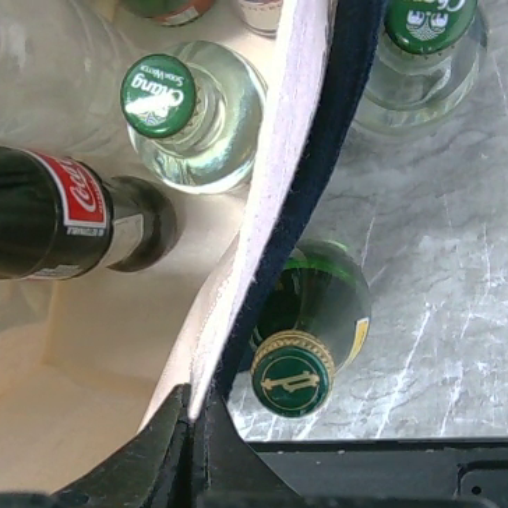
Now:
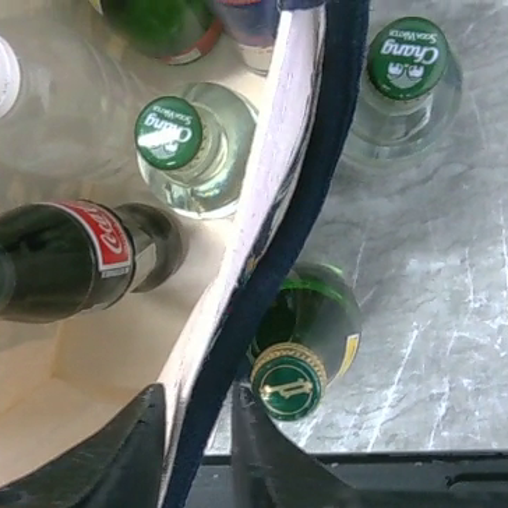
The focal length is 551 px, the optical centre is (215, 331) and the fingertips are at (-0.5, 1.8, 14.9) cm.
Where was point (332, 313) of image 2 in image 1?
[341, 295]
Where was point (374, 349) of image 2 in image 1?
[384, 331]
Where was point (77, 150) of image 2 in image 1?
[59, 117]
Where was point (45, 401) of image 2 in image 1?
[37, 390]
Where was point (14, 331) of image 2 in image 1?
[1, 314]
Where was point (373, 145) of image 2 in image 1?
[386, 110]
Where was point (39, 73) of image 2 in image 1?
[13, 29]
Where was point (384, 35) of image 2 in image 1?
out of view
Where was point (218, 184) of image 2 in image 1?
[216, 155]
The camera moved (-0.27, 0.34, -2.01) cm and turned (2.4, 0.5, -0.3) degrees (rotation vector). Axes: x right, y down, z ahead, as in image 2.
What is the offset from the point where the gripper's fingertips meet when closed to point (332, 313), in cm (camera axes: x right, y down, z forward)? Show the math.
Same point in image 1: (341, 295)
Lens distortion: small
With the camera's turn undone = (341, 295) rotated by (-2.4, -0.5, 0.3) degrees = (336, 319)
Shift in y = 319 - 313 = 6 px, too small to triangulate
Depth by eye ≈ 27.2 cm
Right of the camera = (x - centre x) * depth / focal length = (332 - 215) * 27.2 / 551 = 5.8 cm
Down from the camera = (y - centre y) * depth / focal length = (313 - 331) * 27.2 / 551 = -0.9 cm
Offset = (right, down, depth) - fingertips = (5.8, -0.9, 27.2) - (-0.5, 1.8, 14.9) = (6.3, -2.7, 12.3) cm
Would closing now pinch that exact spot? no
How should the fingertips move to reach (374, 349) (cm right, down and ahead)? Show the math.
Same point in image 1: (384, 331)
Lens distortion: small
With the camera's turn undone = (384, 331) rotated by (-2.4, -0.5, 0.3) degrees = (379, 355)
Shift in y = 355 - 349 = 6 px, too small to triangulate
Depth by eye ≈ 37.7 cm
Right of the camera = (x - centre x) * depth / focal length = (374 - 215) * 37.7 / 551 = 10.9 cm
Down from the camera = (y - centre y) * depth / focal length = (349 - 331) * 37.7 / 551 = 1.2 cm
Offset = (right, down, depth) - fingertips = (10.9, 1.2, 37.7) - (-0.5, 1.8, 14.9) = (11.4, -0.6, 22.8) cm
Would closing now pinch that exact spot? no
